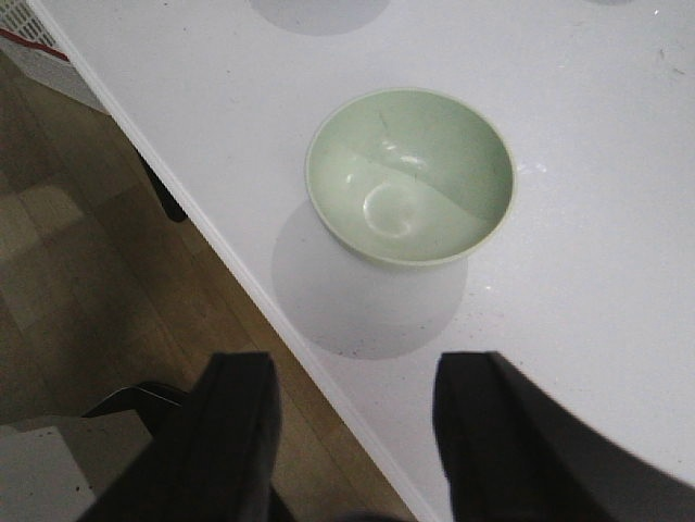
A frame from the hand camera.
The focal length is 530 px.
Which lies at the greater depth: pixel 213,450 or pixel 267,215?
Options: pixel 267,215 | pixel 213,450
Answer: pixel 267,215
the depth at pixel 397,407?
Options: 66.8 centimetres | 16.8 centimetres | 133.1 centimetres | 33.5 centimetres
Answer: 33.5 centimetres
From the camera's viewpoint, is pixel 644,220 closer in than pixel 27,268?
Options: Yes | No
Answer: Yes
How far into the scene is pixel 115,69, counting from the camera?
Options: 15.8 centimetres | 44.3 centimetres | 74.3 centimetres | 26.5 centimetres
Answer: 44.3 centimetres
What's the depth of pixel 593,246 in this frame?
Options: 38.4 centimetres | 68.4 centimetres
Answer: 38.4 centimetres
